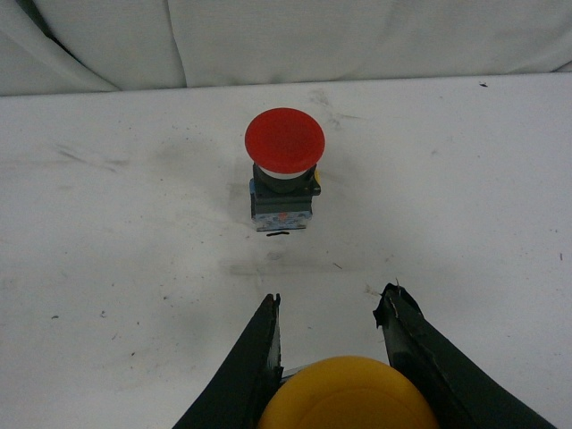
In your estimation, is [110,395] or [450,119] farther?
[450,119]

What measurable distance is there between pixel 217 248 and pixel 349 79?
0.585 ft

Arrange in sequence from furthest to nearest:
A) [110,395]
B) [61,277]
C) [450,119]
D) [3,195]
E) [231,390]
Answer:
[450,119] → [3,195] → [61,277] → [110,395] → [231,390]

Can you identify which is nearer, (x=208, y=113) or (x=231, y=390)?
(x=231, y=390)

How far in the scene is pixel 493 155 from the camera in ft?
0.89

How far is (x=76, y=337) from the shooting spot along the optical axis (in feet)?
0.64

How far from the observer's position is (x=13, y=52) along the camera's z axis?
22.0 centimetres

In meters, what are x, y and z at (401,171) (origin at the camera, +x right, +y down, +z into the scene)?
(0.084, -0.035, 0.259)

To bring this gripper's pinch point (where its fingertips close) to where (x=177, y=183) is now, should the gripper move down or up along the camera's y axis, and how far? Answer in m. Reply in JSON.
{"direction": "up", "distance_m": 0.047}

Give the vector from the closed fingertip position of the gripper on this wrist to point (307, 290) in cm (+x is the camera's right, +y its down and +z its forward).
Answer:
(0.4, 2.1, 11.4)

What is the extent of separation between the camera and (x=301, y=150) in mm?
169

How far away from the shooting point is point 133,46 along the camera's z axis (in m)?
0.23

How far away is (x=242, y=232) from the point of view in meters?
0.23

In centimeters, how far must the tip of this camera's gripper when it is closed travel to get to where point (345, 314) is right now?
11.7

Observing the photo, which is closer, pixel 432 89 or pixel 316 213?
pixel 316 213

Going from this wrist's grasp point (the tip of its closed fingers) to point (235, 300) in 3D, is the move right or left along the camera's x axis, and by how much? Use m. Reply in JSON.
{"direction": "left", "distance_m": 0.038}

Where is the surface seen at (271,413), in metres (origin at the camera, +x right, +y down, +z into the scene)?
(-0.003, 0.036, 0.066)

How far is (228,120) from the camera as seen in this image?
10.60 inches

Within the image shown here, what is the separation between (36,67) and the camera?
0.23 m

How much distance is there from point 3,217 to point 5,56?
10.2 cm

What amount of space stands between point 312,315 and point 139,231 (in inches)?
4.73

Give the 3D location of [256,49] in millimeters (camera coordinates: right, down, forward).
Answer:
(-21, -117, 245)

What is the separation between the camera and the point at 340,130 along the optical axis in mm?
272

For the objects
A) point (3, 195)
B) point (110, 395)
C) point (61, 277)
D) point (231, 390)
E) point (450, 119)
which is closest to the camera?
point (231, 390)

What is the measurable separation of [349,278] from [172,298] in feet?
0.35

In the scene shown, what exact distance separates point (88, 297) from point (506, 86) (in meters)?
0.36
